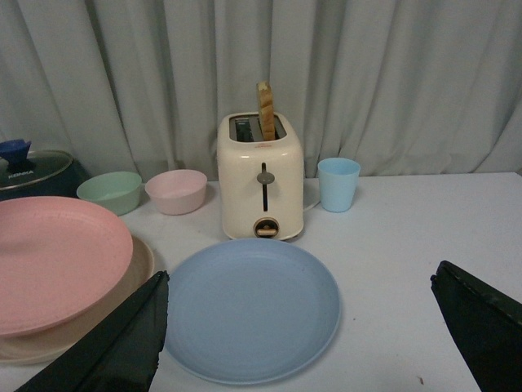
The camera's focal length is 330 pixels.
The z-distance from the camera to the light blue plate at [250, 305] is 0.422 m.
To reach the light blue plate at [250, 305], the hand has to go left.
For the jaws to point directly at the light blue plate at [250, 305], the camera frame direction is down.
